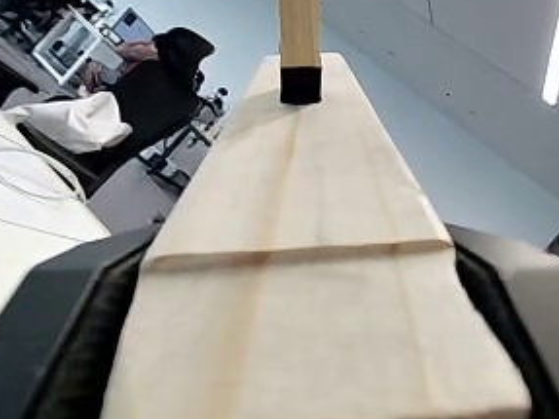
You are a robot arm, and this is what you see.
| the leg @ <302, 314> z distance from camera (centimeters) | 6.7 |
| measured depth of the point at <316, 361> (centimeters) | 6.1 |
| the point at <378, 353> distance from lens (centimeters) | 6.2 |
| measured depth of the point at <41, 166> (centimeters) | 90.0 |
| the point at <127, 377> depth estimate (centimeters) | 6.2 |
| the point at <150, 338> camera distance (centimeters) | 6.6 |
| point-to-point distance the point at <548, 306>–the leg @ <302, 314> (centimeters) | 2.7 |
